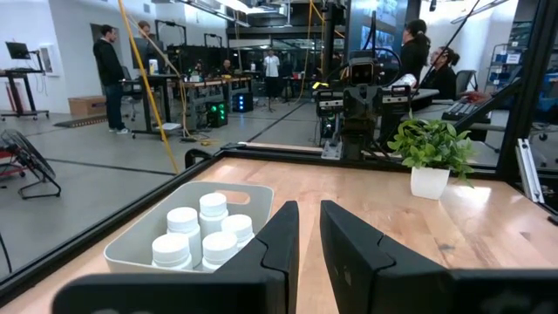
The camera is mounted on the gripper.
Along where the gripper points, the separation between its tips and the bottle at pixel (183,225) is 0.20m.
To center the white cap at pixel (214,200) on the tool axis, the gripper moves 0.10m to the left and 0.13m down.
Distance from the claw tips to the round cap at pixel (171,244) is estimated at 0.23m.
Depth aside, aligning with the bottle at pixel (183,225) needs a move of 0.13m to the left and 0.14m down.
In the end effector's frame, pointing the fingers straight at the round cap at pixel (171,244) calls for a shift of 0.13m to the left and 0.13m down.
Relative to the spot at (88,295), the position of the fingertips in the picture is higher.
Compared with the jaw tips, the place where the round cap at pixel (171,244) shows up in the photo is lower.
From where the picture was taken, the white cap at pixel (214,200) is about 0.39m away.
